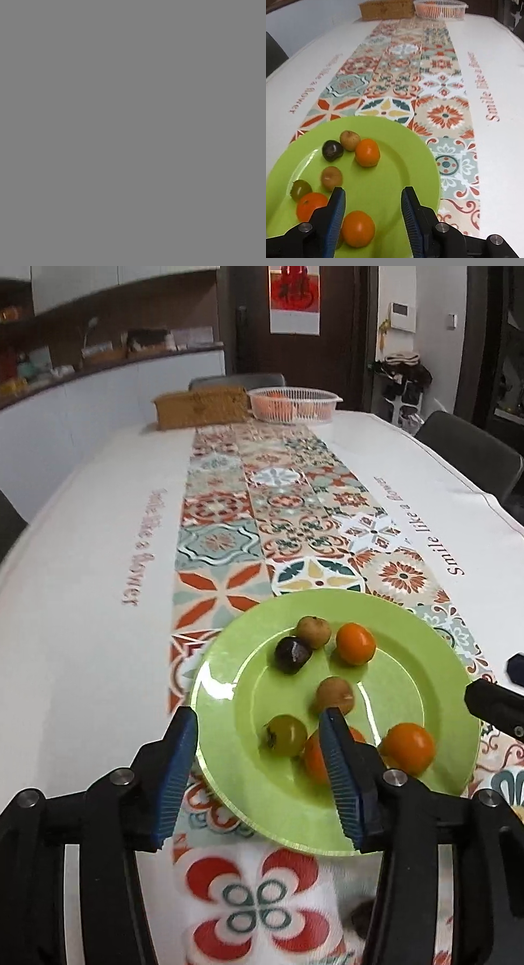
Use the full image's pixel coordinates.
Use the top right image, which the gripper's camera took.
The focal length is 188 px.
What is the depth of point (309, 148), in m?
0.259
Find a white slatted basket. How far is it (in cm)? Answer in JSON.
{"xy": [441, 7], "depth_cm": 62.7}
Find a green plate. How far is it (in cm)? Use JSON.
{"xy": [401, 152], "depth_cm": 22.7}
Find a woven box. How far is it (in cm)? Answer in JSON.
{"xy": [386, 8], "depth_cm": 72.4}
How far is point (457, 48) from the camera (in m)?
0.438
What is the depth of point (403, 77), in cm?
36.9
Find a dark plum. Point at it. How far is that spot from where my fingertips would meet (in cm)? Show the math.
Where the fingertips would meet: pixel (375, 193), depth ≈ 12.9 cm
Dark plum: pixel (333, 150), depth ≈ 23.7 cm
Ahead = object depth - fingertip depth = 23.7 - 12.9 = 10.8 cm
Right of the fingertips ≈ -5.3 cm
Down from the fingertips ≈ -2.6 cm
Straight-line distance = √(ahead² + right² + down²) = √(10.8² + (-5.3)² + (-2.6)²) = 12.3 cm
